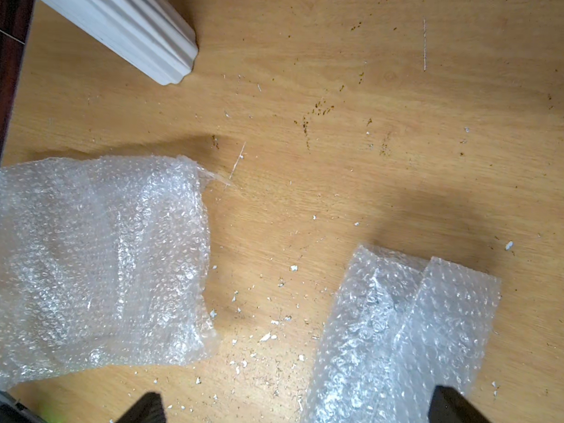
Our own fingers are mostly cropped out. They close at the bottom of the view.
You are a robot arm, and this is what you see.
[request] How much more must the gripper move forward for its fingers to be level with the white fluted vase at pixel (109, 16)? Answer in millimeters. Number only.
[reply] 295
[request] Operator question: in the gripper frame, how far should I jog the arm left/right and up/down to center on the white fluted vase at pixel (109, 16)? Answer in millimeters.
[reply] left: 178; up: 126
